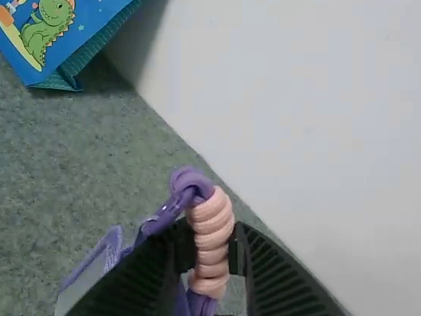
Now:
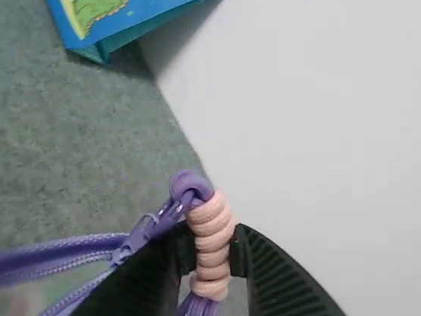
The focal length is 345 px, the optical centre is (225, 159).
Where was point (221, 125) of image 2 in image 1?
[214, 119]
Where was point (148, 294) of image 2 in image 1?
on the gripper
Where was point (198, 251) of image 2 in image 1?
moved
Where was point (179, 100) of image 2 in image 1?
[165, 105]
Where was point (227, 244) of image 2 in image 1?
moved
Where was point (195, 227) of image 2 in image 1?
moved
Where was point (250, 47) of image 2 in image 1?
[220, 24]
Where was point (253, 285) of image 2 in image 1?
on the gripper
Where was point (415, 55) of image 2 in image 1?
out of view
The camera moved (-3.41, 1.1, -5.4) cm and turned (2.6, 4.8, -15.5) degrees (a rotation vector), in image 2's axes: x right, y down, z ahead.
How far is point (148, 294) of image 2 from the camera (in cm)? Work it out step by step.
In image 1: it moves with the camera, so can't triangulate
Depth ≈ 9.5 cm
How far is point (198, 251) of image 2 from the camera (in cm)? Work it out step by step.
In image 1: it moved, so can't triangulate
Depth ≈ 12.6 cm
